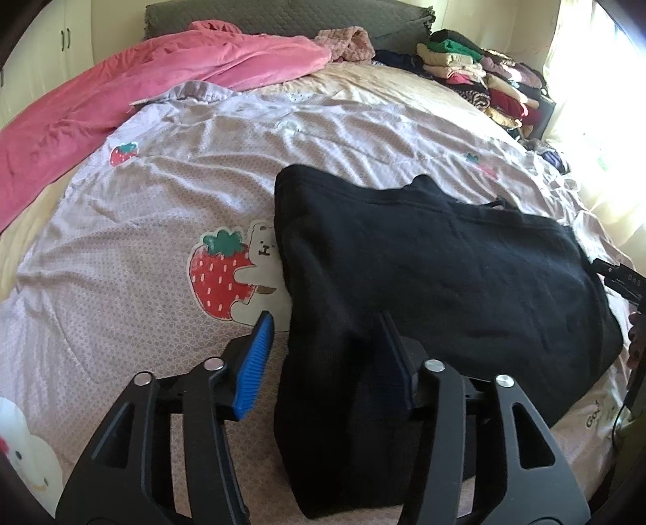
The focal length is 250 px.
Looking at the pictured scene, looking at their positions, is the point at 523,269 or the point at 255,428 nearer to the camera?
the point at 255,428

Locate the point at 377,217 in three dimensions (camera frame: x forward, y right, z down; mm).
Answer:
(175, 39, -29)

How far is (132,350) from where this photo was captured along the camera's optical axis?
0.117 meters

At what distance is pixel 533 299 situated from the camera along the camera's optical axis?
0.150 m

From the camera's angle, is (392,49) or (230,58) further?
(392,49)

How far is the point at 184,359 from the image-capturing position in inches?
4.77

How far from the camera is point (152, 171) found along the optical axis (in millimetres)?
226

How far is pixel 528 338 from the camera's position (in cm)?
12.2

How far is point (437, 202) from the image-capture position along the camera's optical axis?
0.657 feet

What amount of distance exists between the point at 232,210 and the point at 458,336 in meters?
0.186

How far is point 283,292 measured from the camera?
0.157m

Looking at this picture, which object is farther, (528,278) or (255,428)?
(528,278)

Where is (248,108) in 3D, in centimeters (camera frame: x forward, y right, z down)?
(35.2, -12.5, -25.1)

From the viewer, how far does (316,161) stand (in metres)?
0.248

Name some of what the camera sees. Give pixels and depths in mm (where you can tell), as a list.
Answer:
- black garment (436, 275): 149 mm
- pink blanket (120, 93)
- pink strawberry-print bedspread (153, 194): 203 mm
- grey headboard (282, 15)

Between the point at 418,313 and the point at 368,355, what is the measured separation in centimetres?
4.2

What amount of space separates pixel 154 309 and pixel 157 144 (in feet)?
0.935

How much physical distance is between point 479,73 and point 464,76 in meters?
0.142
